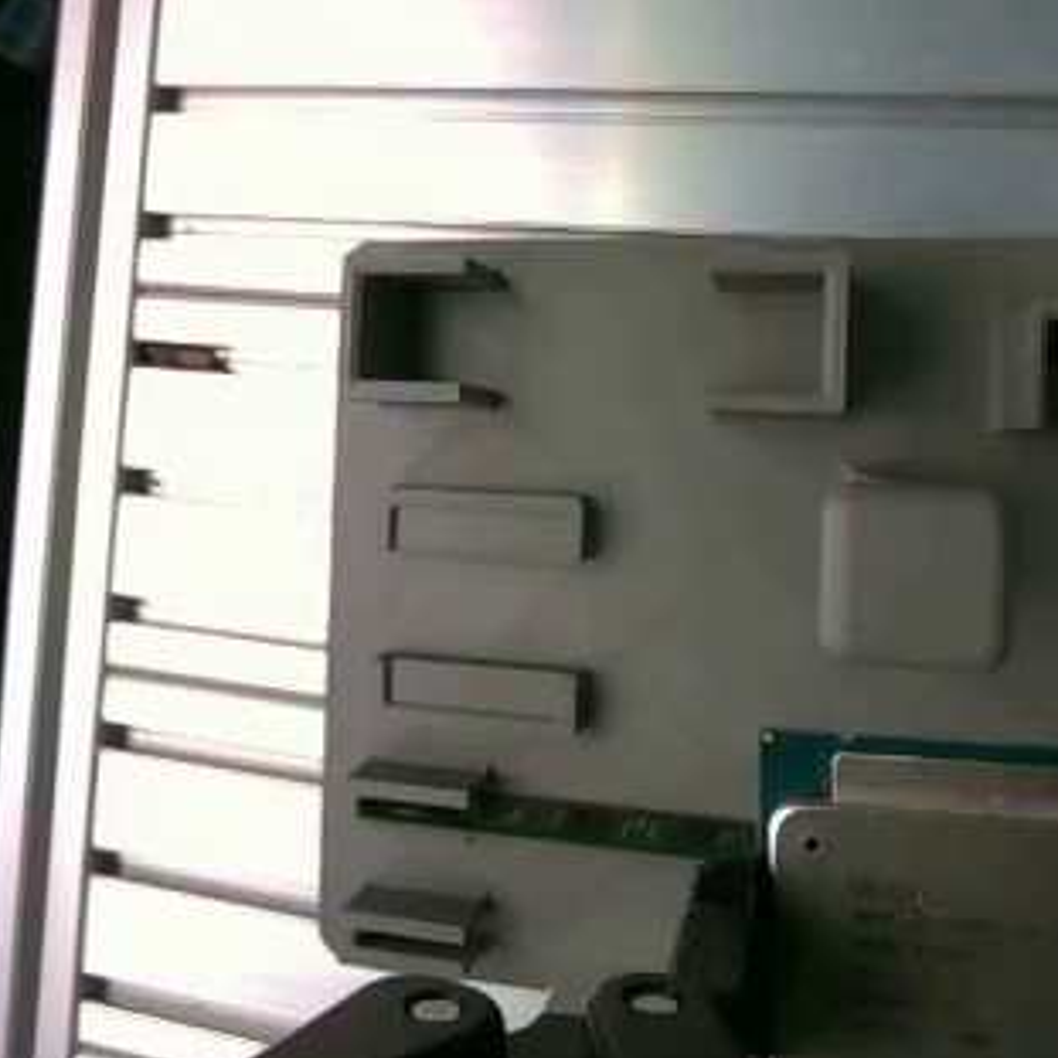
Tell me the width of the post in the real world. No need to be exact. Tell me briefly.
About 27 millimeters across.

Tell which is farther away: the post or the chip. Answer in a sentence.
That would be the post.

